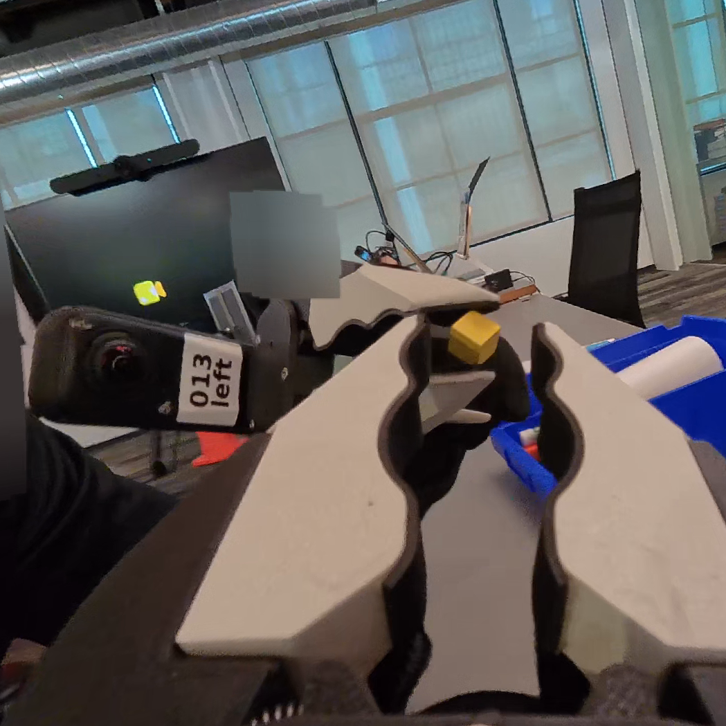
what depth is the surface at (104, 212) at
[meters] 3.988
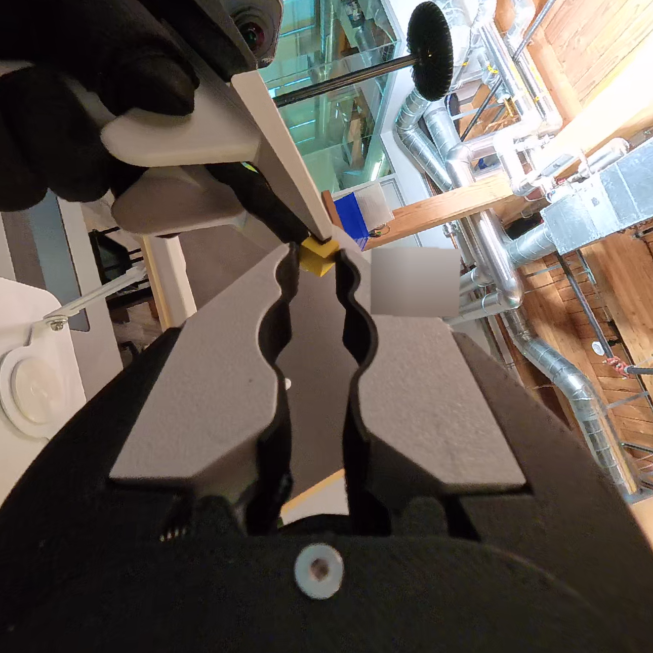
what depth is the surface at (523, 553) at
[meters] 0.059
